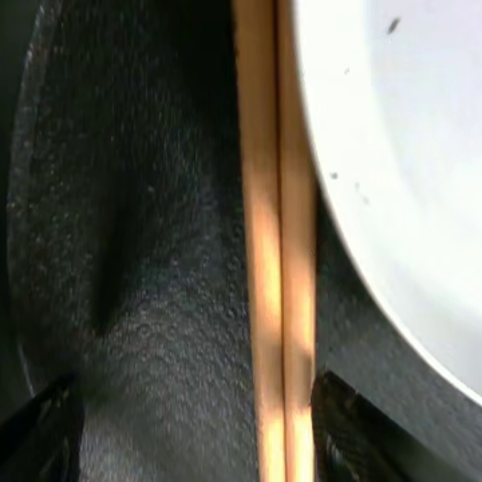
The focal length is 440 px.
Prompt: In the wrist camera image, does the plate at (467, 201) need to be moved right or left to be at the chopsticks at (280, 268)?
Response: left

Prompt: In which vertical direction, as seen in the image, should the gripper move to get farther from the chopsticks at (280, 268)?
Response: down

